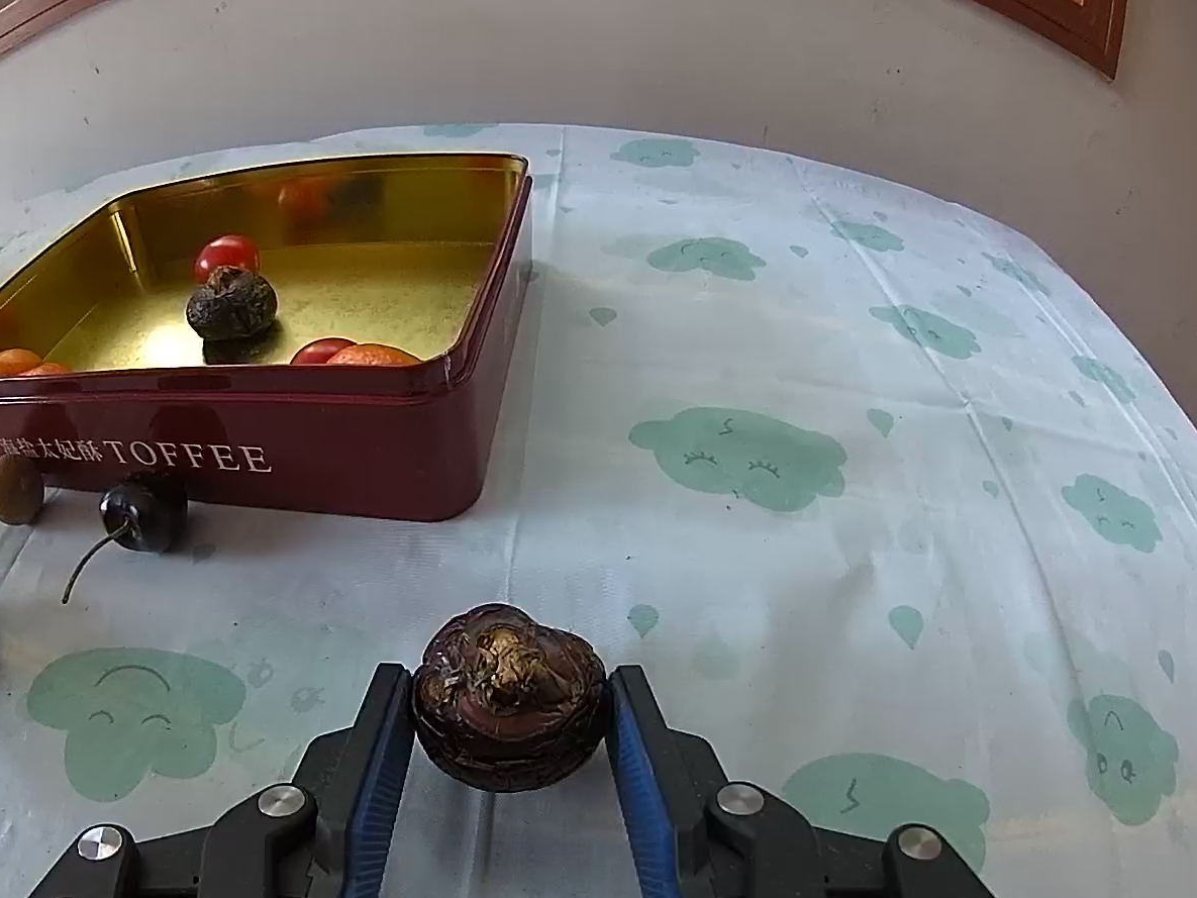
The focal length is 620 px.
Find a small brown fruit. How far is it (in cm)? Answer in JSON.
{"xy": [14, 488], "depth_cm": 16.1}
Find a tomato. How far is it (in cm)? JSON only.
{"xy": [233, 251], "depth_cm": 24.7}
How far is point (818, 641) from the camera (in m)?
0.145
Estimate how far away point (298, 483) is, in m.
0.167
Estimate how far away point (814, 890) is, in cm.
5.7
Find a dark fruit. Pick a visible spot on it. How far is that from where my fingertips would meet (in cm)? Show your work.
Where the fingertips would meet: pixel (513, 696), depth ≈ 12.9 cm
Dark fruit: pixel (508, 702), depth ≈ 10.4 cm
Forward = object depth − fingertip depth = 10.4 − 12.9 = -2.5 cm
Right of the fingertips ≈ -0.1 cm
Down from the fingertips ≈ -0.6 cm
Straight-line distance = √(forward² + right² + down²) = √((-2.5)² + (-0.1)² + (-0.6)²) = 2.6 cm
